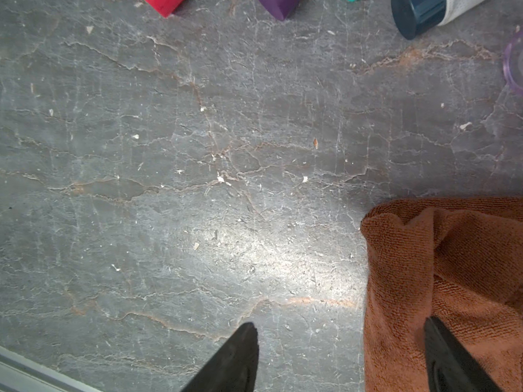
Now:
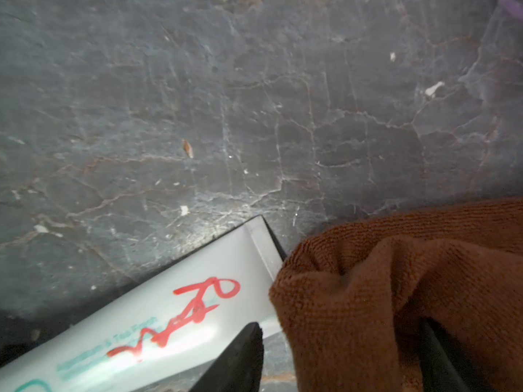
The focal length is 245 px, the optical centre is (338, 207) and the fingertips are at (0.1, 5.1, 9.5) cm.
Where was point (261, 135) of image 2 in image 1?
[359, 140]
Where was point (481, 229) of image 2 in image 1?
[488, 210]
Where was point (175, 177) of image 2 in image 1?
[304, 158]
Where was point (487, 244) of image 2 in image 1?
[490, 214]
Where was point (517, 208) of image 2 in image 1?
[511, 200]
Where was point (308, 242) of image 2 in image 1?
[380, 206]
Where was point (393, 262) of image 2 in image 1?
[434, 218]
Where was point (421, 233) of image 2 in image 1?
[450, 208]
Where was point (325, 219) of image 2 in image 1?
[389, 196]
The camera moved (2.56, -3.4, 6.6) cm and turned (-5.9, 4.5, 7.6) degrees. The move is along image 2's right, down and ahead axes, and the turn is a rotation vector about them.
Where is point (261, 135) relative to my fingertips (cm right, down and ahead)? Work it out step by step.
Match in image 1: (359, 140)
Lens distortion: small
With the camera's turn undone = (359, 140) rotated by (5.9, -4.5, -7.6) degrees = (329, 111)
Parallax in x = 329 - 261 = 68 px
Pixels from centre = 329 - 338 = -9 px
Depth = (focal length × move right - pixels from centre × move ahead) / parallax = (245 × 2.56 - (-9) × 6.6) / 68 = (627.2 - (-59.4)) / 68 = 686.6 / 68 = 10.1 cm
Right of the camera ≈ -3.2 cm
Down from the camera ≈ -2.8 cm
Offset = (right, down, depth) - fingertips = (-3.2, -2.8, 10.1) - (0.1, 5.1, 9.5) = (-3.3, -7.9, 0.6) cm
Would closing now pinch that exact spot? no
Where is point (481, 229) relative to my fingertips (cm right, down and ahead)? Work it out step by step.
Match in image 1: (488, 210)
Lens distortion: small
With the camera's turn undone = (488, 210) rotated by (5.9, -4.5, -7.6) degrees = (461, 167)
Parallax in y = 167 - 229 = -62 px
Pixels from centre = 167 - 207 = -40 px
Depth = (focal length × move down - pixels from centre × move ahead) / parallax = (245 × (-3.4) - (-40) × 6.6) / (-62) = (-833 - (-264)) / (-62) = -569 / (-62) = 9.2 cm
Right of the camera = (x - centre x) × depth / focal length = (481 - 338) × 9.2 / 245 = 5.4 cm
Down from the camera = (y - centre y) × depth / focal length = (229 - 207) × 9.2 / 245 = 0.8 cm
Offset = (right, down, depth) - fingertips = (5.4, 0.8, 9.2) - (0.1, 5.1, 9.5) = (5.3, -4.3, -0.3) cm
Would closing now pinch that exact spot? no
